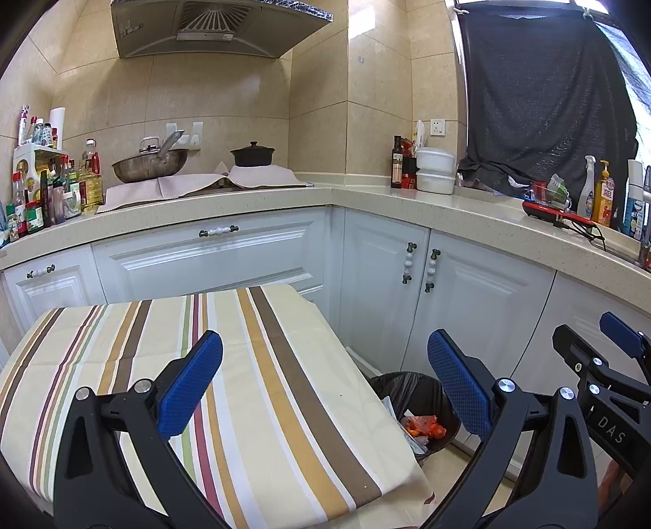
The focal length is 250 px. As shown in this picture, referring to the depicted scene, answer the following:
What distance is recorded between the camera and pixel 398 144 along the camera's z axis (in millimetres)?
967

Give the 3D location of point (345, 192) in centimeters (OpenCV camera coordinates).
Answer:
(6.4, -23.1, 80.2)

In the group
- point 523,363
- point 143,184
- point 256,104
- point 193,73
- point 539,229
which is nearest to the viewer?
point 539,229

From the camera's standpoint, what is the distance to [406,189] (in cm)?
105.8

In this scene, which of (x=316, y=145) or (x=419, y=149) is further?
(x=316, y=145)

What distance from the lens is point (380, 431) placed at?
0.251m

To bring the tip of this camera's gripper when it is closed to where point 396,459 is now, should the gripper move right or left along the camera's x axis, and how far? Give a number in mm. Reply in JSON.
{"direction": "right", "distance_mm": 80}

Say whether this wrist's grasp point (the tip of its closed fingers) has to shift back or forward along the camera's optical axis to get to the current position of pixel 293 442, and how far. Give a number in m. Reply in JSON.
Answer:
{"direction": "forward", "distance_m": 0.104}

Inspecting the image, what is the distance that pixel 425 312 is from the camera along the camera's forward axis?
2.181 feet

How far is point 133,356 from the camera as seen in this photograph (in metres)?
0.322

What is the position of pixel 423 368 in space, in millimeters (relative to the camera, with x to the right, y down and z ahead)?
(306, 333, 700)

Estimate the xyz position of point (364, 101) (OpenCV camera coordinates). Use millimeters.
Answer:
(166, -696, 909)

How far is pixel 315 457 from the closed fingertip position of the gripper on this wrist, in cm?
20.0

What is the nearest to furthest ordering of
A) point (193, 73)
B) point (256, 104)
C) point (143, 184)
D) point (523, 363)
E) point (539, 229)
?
point (539, 229)
point (523, 363)
point (143, 184)
point (193, 73)
point (256, 104)

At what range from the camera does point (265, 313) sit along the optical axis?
0.499 m

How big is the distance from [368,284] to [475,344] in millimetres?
409

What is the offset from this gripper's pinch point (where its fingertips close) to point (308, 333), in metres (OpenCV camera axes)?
(-0.032, 0.093, 0.313)

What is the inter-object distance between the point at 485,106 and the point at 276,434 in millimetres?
1397

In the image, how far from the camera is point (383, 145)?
104.6cm

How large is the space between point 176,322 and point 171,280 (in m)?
0.249

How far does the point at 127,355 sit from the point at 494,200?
126.3 centimetres

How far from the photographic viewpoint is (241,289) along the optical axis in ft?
1.933

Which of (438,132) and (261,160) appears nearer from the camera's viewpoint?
(261,160)

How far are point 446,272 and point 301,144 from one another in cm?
96.4

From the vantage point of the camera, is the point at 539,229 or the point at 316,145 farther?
the point at 316,145

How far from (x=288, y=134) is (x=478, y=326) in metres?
1.281

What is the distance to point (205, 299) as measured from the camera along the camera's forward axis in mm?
535
